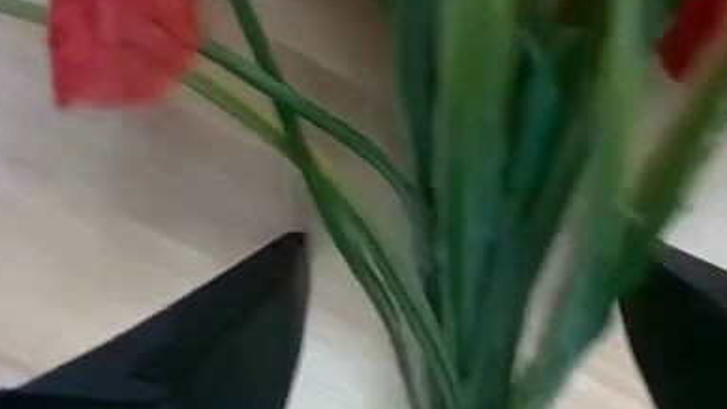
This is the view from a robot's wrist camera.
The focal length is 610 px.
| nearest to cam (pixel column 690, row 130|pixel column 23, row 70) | pixel column 690, row 130 |
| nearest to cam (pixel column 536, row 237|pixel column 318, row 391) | pixel column 536, row 237 |
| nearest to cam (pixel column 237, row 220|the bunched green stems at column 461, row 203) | the bunched green stems at column 461, row 203 |
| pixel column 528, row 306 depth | 9 centimeters |
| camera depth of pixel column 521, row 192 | 8 centimeters |
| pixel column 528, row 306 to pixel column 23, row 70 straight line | 9 centimeters |
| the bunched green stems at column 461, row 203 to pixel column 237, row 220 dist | 5 centimeters |
